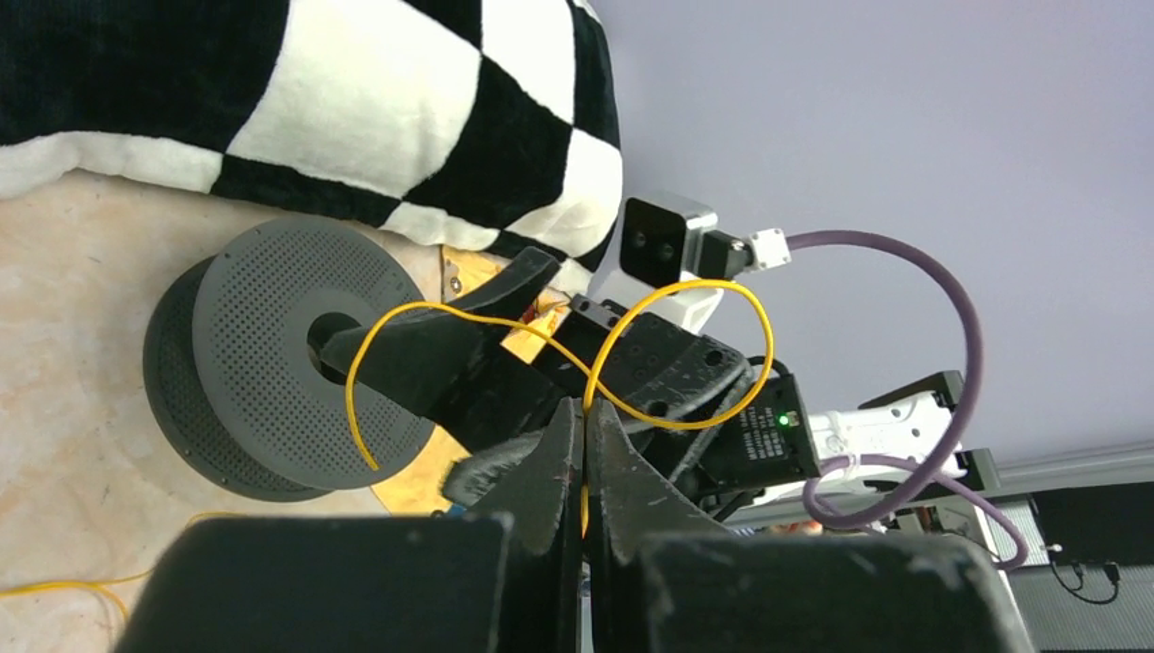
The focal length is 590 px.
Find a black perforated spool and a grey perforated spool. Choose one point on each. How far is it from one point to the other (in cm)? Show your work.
Black perforated spool: at (198, 436), depth: about 37.3 cm
Grey perforated spool: at (302, 271), depth: about 41.2 cm
Offset in the image plane: about 12.0 cm
Depth offset = 41.2 - 37.3 = 3.9 cm
Distance = sqrt(offset in the image plane^2 + depth offset^2) = sqrt(12.0^2 + 3.9^2) = 12.6 cm
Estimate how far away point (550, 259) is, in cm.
29.4
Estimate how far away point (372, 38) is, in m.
0.385
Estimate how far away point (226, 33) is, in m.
0.327
